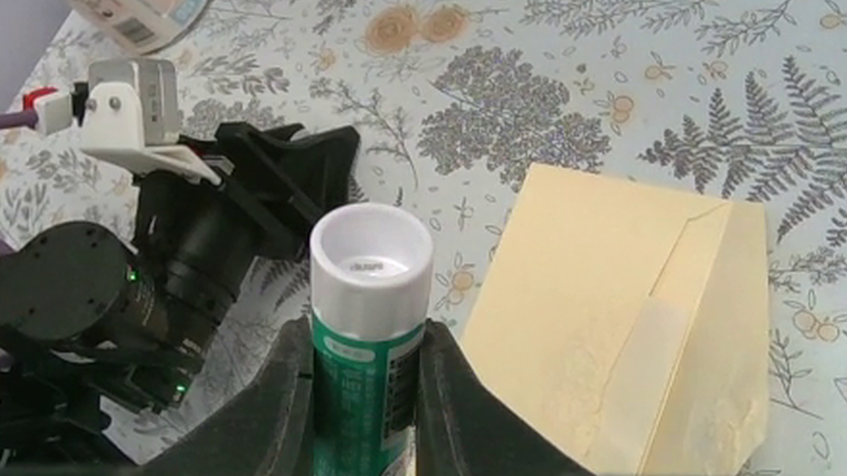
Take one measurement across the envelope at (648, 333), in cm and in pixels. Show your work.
Real span: about 14.5 cm
Edge pixels: (477, 302), (767, 356)
Span in pixels = sqrt((767 - 477)^2 + (356 - 302)^2) = 295 px
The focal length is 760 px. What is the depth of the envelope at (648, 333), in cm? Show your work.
Depth = focal length * real span / span in pixels = 760 * 14.5 / 295 = 37.4 cm
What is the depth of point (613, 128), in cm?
41.8
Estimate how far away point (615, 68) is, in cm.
43.1
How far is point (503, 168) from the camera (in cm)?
44.0
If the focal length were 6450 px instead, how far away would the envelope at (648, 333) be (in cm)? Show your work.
Depth = focal length * real span / span in pixels = 6450 * 14.5 / 295 = 317.0 cm
